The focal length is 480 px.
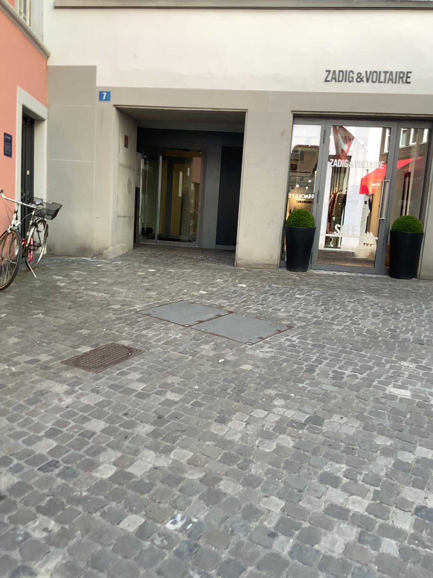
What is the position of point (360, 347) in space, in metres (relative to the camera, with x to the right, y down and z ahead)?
(1.18, 0.50, 3.96)

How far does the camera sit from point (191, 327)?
434 cm

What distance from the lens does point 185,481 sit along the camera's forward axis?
2.12m

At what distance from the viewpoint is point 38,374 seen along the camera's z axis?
126 inches

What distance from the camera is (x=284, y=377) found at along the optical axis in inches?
130

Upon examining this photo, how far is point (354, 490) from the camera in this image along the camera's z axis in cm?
211

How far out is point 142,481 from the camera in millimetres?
2115

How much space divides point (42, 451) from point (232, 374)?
1379 millimetres

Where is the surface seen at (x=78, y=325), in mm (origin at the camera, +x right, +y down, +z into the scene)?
(-1235, 337, 4285)

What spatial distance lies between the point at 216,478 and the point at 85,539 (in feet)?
2.03

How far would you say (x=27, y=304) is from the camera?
15.9 ft

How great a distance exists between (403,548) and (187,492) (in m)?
0.87

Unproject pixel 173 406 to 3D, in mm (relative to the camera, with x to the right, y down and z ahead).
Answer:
(-256, 696, 2814)

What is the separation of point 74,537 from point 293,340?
2609 millimetres

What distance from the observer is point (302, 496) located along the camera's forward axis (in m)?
2.05

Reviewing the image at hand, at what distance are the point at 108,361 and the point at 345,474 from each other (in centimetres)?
189

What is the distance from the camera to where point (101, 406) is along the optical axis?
9.14 feet

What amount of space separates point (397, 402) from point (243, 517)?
1478mm
